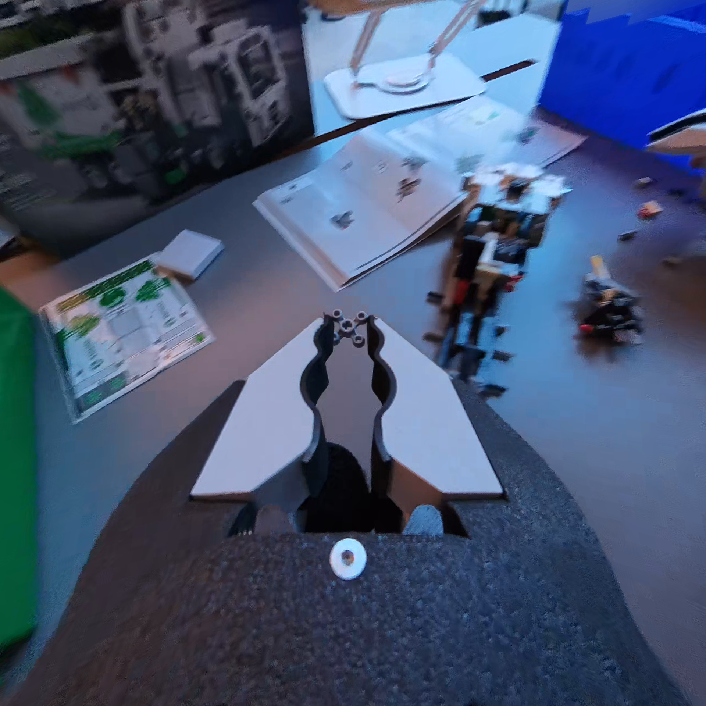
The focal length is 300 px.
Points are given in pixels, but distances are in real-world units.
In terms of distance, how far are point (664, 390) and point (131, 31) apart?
518 millimetres

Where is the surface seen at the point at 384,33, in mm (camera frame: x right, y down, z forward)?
(257, -2612, 2419)

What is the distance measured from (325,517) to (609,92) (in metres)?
0.557

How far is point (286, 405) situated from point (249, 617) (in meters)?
0.049

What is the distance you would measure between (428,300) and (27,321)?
369mm

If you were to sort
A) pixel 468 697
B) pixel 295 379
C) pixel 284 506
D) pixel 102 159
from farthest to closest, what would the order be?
pixel 102 159 > pixel 295 379 > pixel 284 506 > pixel 468 697

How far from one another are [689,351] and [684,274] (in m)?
0.088

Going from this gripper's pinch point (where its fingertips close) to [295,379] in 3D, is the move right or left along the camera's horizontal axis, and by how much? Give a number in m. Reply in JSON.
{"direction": "left", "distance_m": 0.019}

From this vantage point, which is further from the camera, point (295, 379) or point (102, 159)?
point (102, 159)

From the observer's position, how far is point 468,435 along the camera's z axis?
0.253ft

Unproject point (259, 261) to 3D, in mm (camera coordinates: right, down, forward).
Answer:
(-97, -94, 307)

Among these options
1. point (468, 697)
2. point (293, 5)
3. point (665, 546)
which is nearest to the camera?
point (468, 697)

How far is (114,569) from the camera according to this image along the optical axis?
2.03 inches

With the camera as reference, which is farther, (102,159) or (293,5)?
(293,5)

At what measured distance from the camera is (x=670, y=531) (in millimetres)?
181

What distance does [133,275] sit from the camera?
1.003 feet

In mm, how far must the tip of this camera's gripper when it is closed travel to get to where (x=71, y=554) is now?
234

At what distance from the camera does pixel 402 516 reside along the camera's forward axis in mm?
192

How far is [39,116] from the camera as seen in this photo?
0.247 meters

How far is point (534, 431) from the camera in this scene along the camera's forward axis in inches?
8.42

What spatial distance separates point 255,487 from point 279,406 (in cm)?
2.5

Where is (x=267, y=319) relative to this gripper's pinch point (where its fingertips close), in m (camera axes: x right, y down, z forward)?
(-0.078, -0.016, 0.119)

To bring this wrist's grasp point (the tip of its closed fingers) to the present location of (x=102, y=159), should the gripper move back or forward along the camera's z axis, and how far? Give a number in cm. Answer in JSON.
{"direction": "forward", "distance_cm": 13.6}

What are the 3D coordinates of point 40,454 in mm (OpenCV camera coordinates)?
(-234, 76, 222)

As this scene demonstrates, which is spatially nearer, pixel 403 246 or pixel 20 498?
pixel 20 498

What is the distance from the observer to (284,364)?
0.102 m

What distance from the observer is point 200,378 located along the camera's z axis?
0.246 meters
